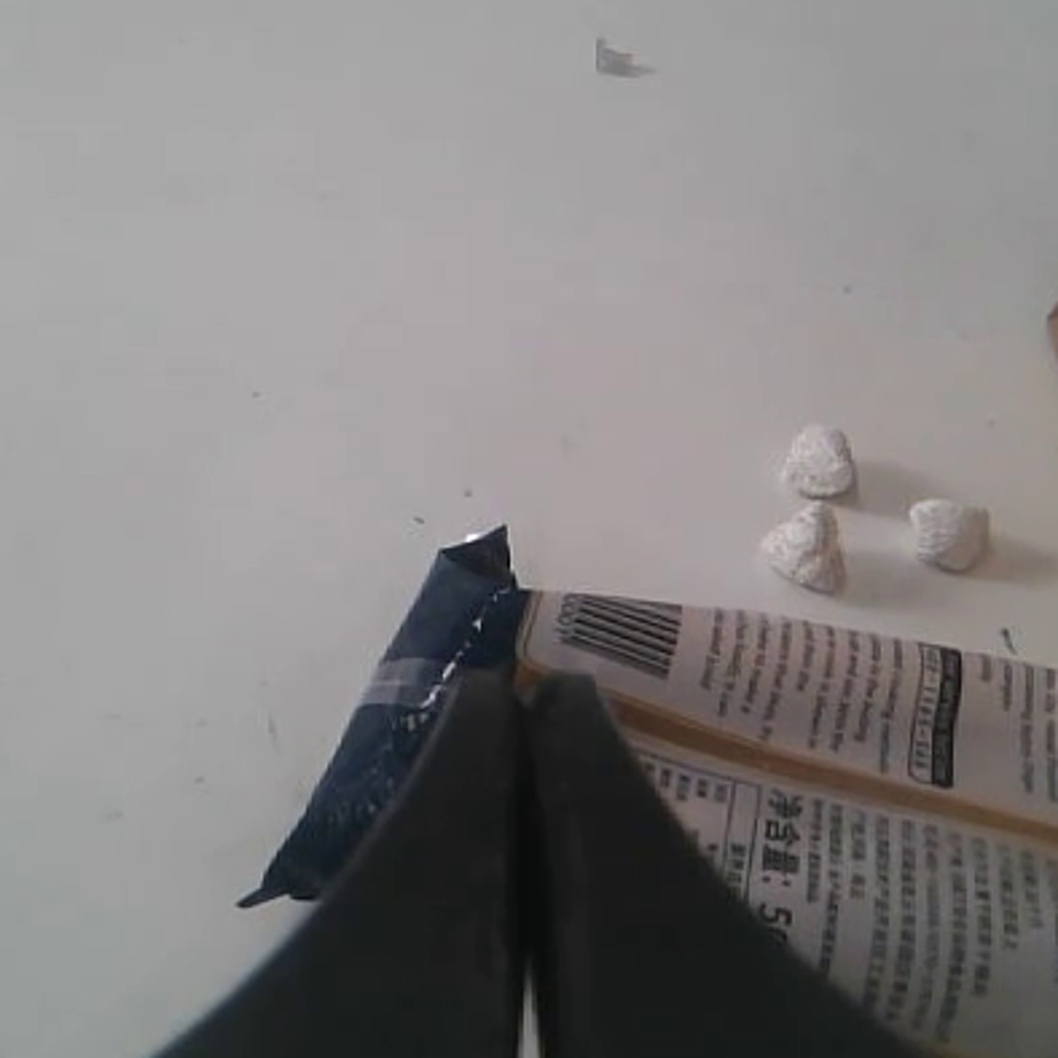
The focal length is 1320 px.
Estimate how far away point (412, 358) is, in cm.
37.1
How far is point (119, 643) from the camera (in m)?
0.287
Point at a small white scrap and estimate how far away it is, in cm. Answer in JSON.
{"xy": [949, 527], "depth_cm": 31.7}
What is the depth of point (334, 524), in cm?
31.8
